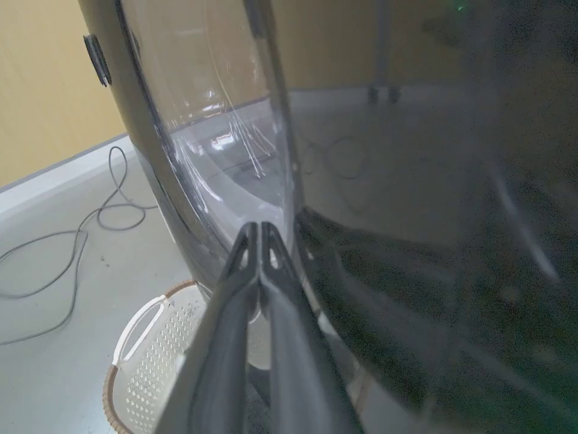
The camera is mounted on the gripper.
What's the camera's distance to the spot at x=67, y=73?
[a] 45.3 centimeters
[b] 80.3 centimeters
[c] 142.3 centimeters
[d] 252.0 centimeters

[b]

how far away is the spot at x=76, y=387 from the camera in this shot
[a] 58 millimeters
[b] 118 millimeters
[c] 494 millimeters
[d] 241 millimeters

[c]

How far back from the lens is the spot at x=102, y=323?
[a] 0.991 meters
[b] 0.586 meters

[b]

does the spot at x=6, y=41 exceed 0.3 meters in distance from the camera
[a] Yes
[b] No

[a]

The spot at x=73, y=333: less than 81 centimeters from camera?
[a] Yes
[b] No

[a]

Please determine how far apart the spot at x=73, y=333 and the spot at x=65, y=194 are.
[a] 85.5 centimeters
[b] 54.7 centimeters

[b]

